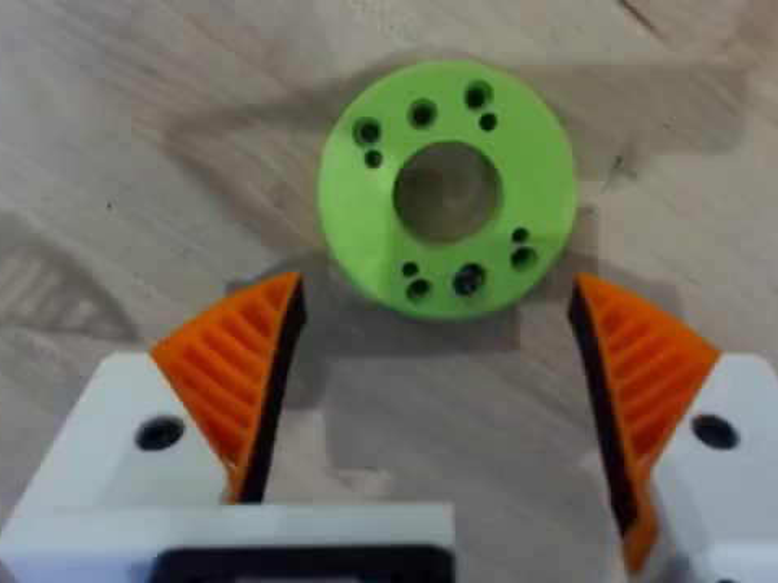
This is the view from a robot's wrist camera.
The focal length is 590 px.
Q: How wide is the lime-green disc at pixel (443,102) where the fingers would close on it, in m? No need to be exact.
A: 0.09
Q: What's the camera depth reading for the lime-green disc at pixel (443,102), in m? No need to be exact.
A: 0.19
